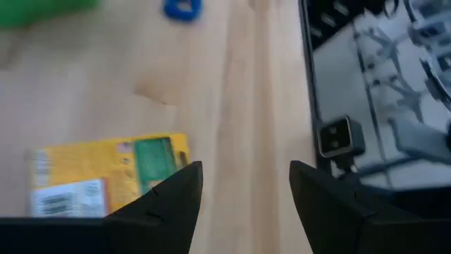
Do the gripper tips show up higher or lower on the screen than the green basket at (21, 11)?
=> Lower.
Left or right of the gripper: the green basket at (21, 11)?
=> Left.
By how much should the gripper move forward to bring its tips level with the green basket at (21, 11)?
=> About 9.8 cm.
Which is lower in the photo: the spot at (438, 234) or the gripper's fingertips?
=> The spot at (438, 234).
